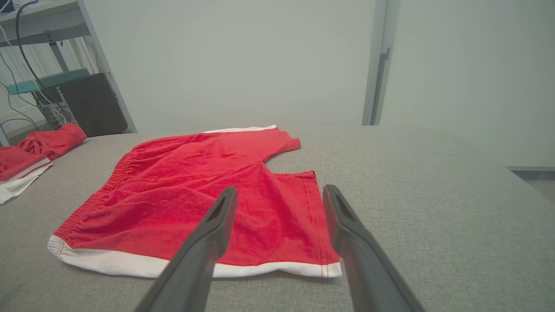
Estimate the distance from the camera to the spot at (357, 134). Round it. I'd estimate 45 centimeters.
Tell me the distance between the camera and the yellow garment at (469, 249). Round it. I don't see any yellow garment in this image.
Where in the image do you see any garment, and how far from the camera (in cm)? (195, 195), 26 centimeters
